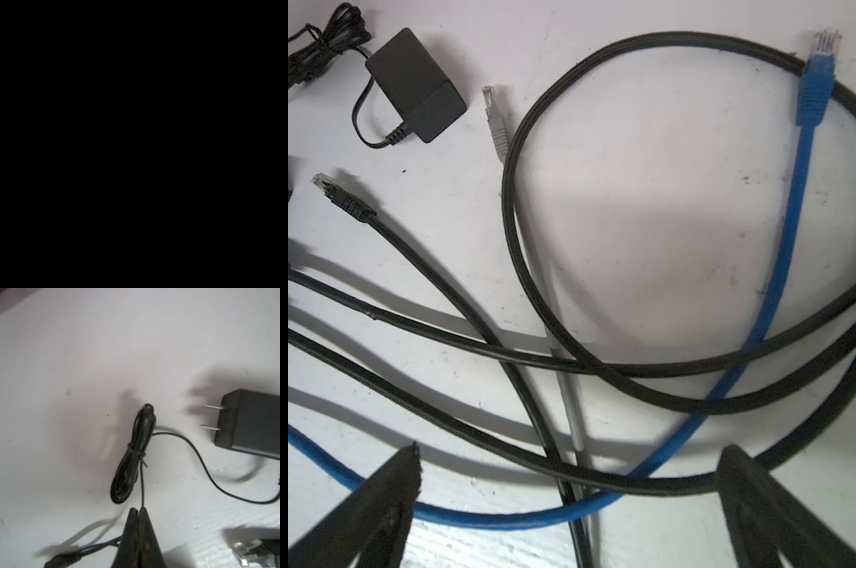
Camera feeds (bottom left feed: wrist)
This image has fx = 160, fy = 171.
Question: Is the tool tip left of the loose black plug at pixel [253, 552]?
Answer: Yes.

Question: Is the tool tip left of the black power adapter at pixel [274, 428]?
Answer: Yes.

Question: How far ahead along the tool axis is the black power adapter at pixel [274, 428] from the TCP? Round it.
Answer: 2 cm.

